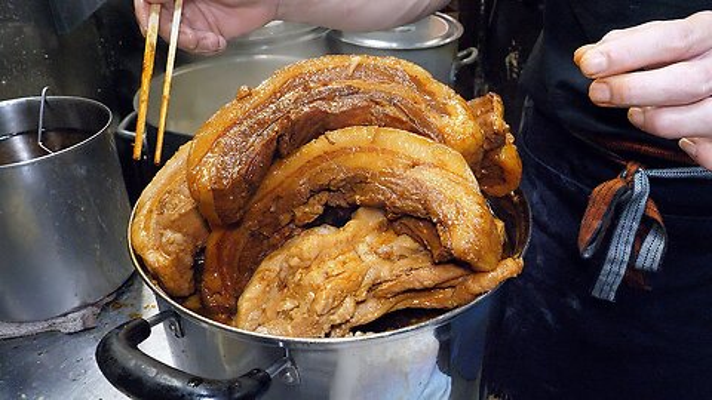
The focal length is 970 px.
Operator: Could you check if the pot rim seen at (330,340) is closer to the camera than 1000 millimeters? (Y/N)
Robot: Y
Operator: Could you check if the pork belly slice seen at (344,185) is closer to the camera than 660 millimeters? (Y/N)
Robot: N
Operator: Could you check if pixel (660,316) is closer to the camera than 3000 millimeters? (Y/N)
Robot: Y
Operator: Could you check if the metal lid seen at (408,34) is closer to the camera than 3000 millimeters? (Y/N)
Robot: Y
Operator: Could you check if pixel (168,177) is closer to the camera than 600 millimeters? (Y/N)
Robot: N
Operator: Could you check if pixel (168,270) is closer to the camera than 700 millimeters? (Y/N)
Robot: N
